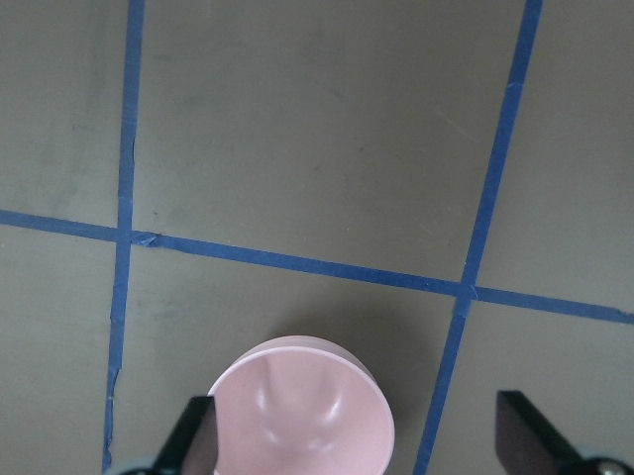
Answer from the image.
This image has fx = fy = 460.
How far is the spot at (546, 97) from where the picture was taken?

I'd say 28.2 centimetres.

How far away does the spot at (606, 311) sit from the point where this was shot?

Roughly 31.1 centimetres.

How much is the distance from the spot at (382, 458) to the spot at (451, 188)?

17.5 centimetres

